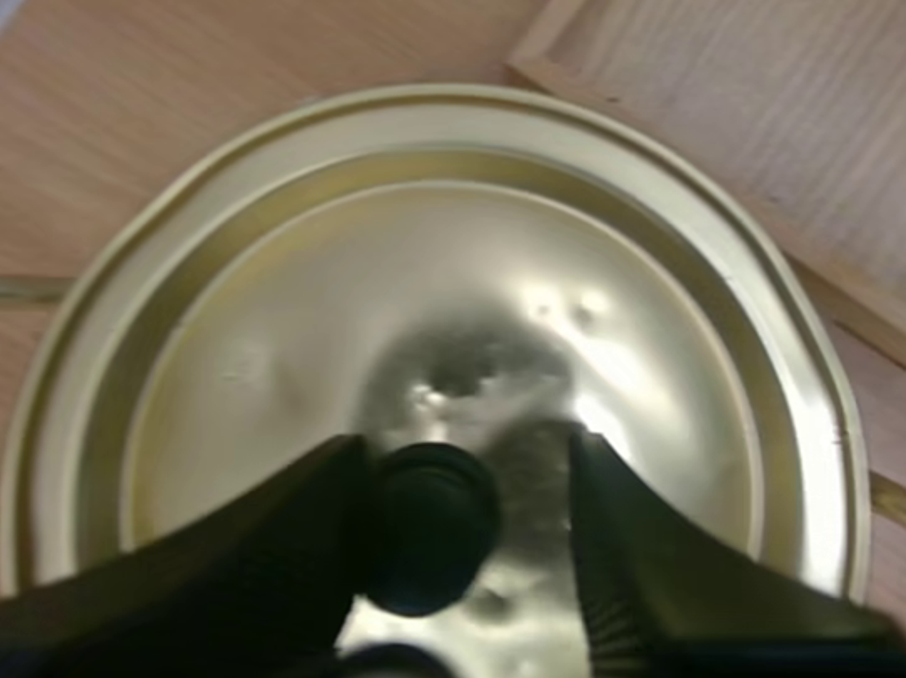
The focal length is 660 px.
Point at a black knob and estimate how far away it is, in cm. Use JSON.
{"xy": [432, 520], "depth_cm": 11.8}
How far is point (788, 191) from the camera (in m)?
0.206
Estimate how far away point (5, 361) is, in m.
0.203
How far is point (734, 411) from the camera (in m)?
0.138
